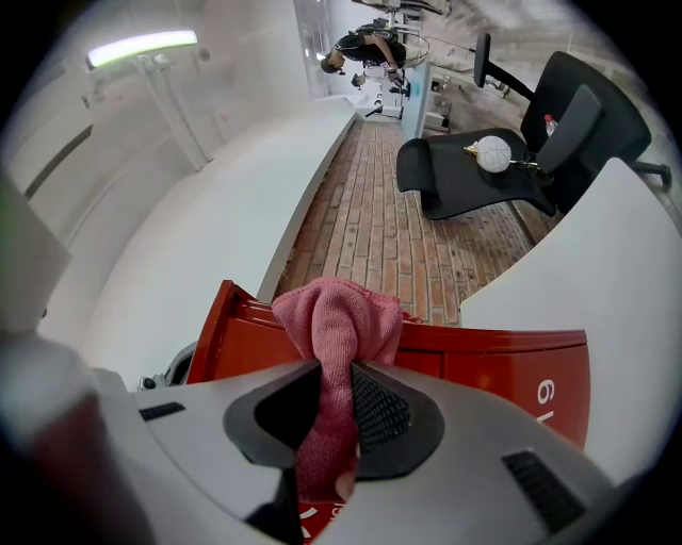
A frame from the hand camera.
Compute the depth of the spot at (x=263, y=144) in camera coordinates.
120.7cm, roughly.
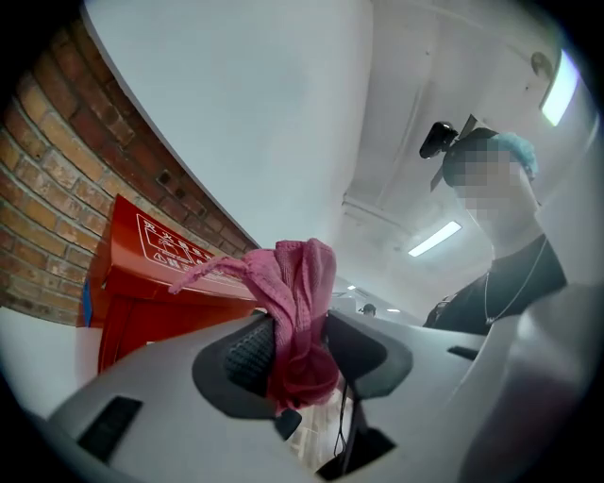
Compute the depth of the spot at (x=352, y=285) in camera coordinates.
347.6cm, roughly.
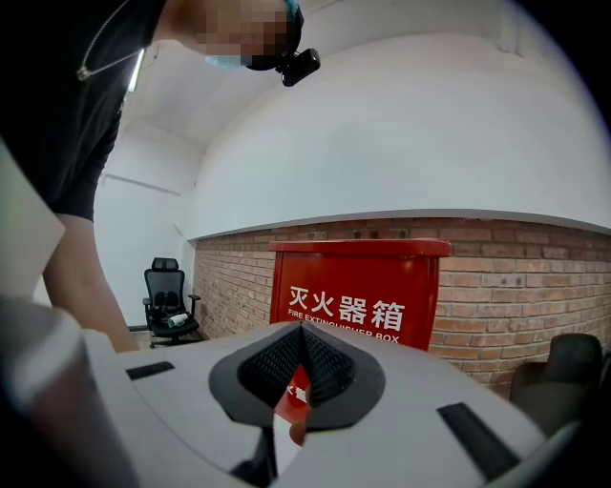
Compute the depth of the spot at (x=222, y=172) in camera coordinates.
139.1cm, roughly.
